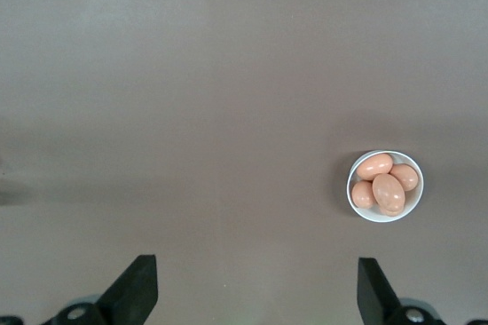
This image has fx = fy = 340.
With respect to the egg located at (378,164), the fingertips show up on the left side of the frame.
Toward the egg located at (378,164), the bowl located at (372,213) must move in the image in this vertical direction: up.
